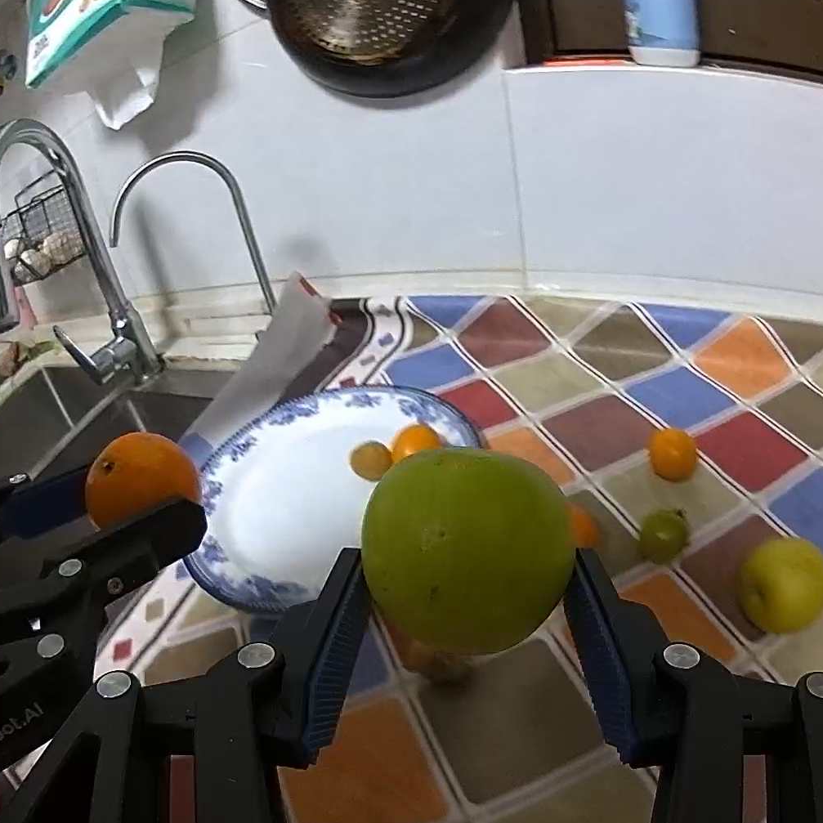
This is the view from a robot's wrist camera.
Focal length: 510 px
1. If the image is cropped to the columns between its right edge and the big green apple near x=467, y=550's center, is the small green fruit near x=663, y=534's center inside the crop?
yes
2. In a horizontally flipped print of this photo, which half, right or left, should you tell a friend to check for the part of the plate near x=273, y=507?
right
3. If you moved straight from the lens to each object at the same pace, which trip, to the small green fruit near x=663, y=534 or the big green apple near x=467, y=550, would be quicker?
the big green apple
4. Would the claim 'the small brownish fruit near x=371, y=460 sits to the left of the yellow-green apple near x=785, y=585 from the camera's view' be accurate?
yes
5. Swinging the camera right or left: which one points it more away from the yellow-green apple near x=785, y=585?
left
